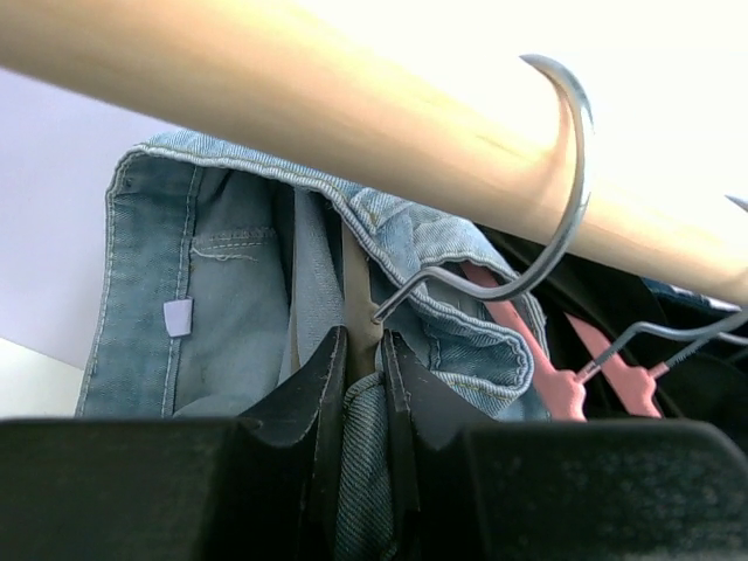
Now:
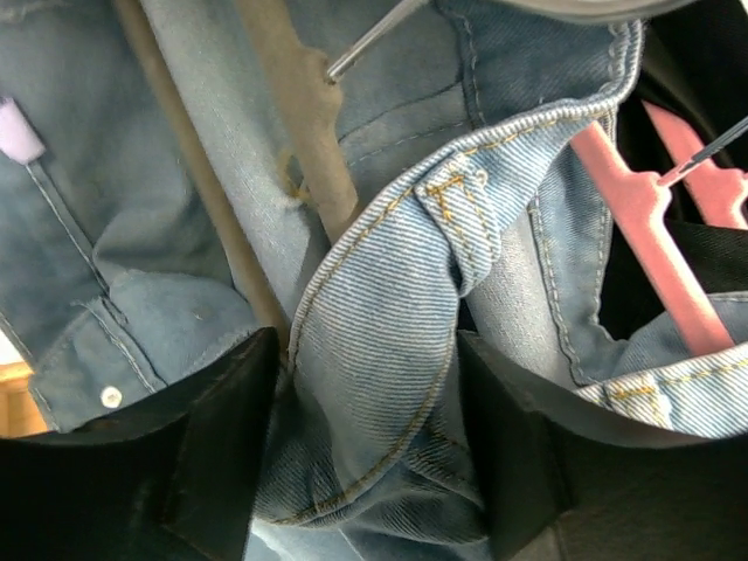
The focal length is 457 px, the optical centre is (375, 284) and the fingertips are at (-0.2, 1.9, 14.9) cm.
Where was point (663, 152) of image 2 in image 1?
[585, 350]
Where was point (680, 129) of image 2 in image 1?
[595, 334]
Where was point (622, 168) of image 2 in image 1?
[549, 368]
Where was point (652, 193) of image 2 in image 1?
[570, 388]
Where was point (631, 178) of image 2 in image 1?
[555, 375]
